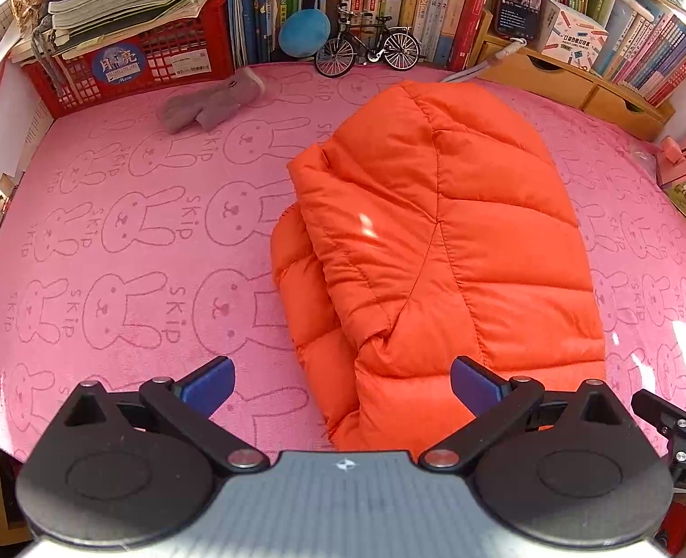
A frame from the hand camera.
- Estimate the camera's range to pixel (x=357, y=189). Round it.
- Roughly 0.21 meters.
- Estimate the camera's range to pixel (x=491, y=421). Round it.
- Roughly 0.07 meters.
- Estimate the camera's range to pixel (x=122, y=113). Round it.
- Roughly 0.38 meters.
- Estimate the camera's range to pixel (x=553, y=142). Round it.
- Roughly 0.41 meters.
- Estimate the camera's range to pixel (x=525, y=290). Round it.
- Roughly 0.19 meters.
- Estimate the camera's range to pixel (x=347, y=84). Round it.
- Roughly 0.41 meters.
